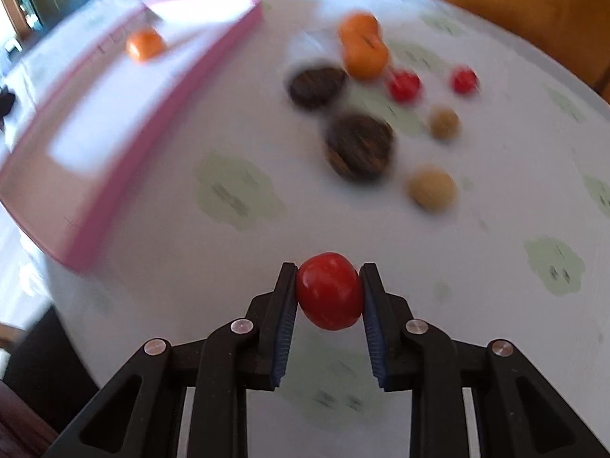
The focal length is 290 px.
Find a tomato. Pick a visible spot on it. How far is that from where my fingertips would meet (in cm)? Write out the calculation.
Where the fingertips would meet: at (330, 273), depth ≈ 12.9 cm
Tomato: at (328, 285), depth ≈ 10.4 cm
Forward = object depth - fingertip depth = 10.4 - 12.9 = -2.5 cm
Right of the fingertips ≈ -0.1 cm
Down from the fingertips ≈ -0.2 cm
Distance = √(forward² + right² + down²) = √((-2.5)² + (-0.1)² + (-0.2)²) = 2.5 cm
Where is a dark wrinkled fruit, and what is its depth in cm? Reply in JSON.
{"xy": [359, 140], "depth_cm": 16.8}
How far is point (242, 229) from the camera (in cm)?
16.3
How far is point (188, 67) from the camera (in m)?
0.19
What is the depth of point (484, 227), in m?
0.17
